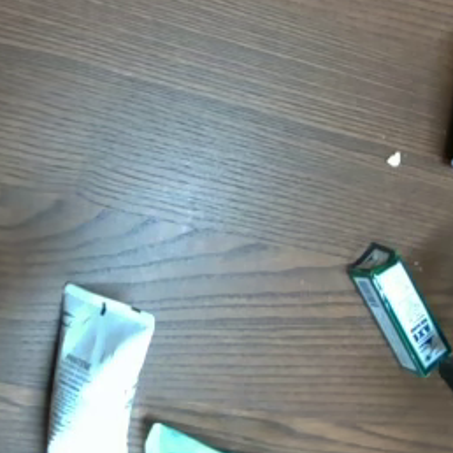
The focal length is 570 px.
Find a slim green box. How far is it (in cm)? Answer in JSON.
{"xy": [385, 283], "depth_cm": 40.8}
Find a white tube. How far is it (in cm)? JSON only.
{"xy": [107, 329], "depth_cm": 33.6}
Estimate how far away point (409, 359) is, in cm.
42.6
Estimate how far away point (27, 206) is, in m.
0.36
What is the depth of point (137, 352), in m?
0.33
